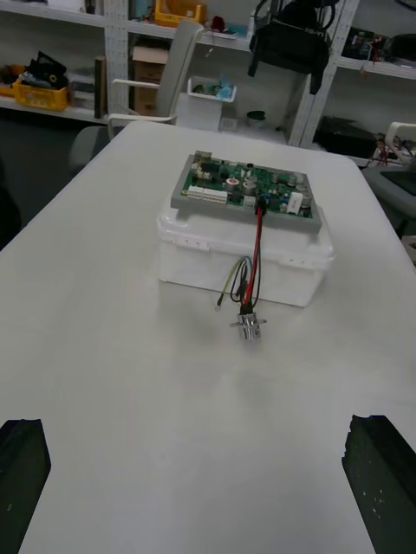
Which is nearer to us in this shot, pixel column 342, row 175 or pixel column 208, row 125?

Pixel column 342, row 175.

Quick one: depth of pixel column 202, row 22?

237.4 centimeters.

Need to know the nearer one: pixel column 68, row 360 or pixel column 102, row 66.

Pixel column 68, row 360.

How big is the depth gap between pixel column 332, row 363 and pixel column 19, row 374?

7.1 centimeters.

